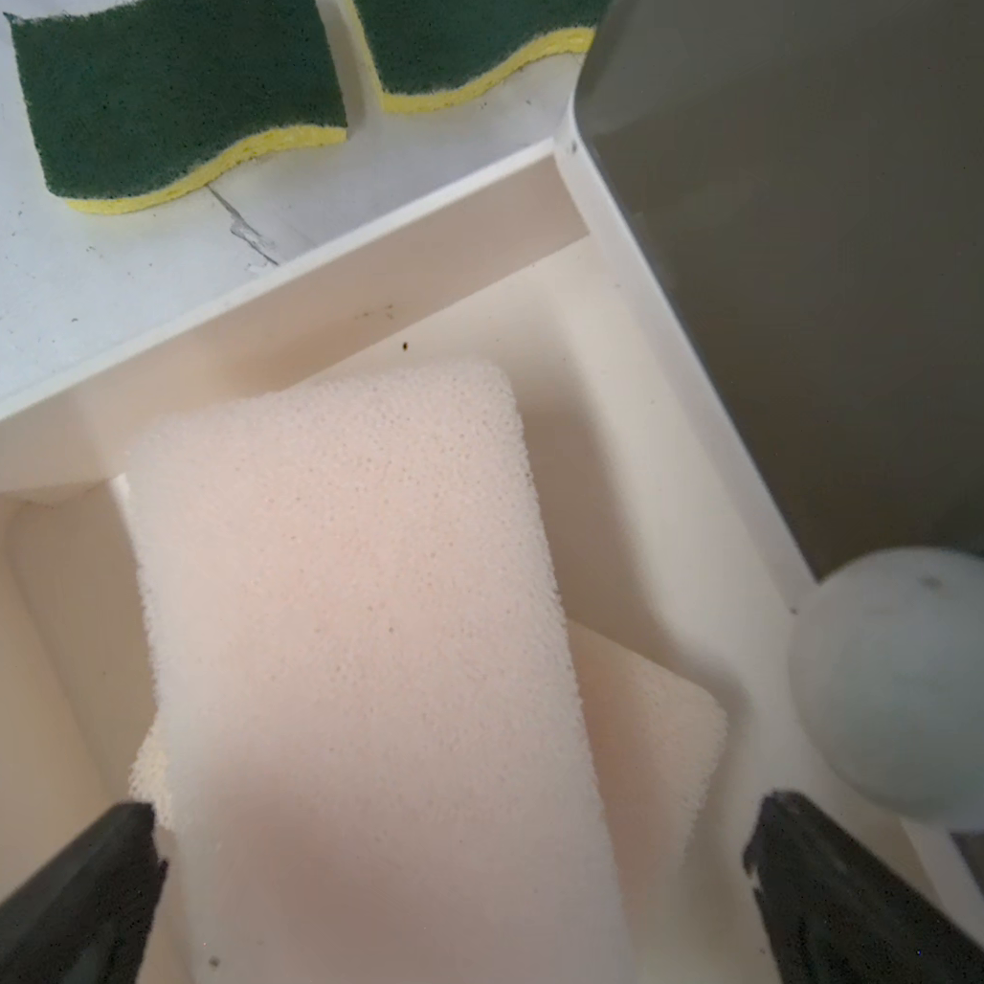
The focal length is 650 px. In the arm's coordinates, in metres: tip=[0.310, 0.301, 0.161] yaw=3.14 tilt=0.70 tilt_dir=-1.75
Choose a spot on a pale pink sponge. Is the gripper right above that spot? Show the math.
Pale pink sponge: pixel (396, 860)
Going straight down, the gripper lands at: (444, 808)
Offset right in the image ≈ -0.007 m
Offset up in the image ≈ -0.008 m
Image right, in the arm's axes = (cos(yaw), sin(yaw)) = (cos(3.14), sin(3.14)) = (-1.000, 0.002)
Image up, in the arm's axes = (-sin(yaw), cos(yaw)) = (-0.002, -1.000)
Move = offset right · image right + offset up · image up = -0.007 · (-1.000, 0.002) + (-0.008) · (-0.002, -1.000) = (0.007, 0.008) m
New position = tip + move = (0.310, 0.301) + (0.007, 0.008) = (0.317, 0.309) m
Distance to move = √(0.007² + 0.008²) = 0.011 m
Lined up (within 0.02 m)? 0.011 < 0.02, so yes
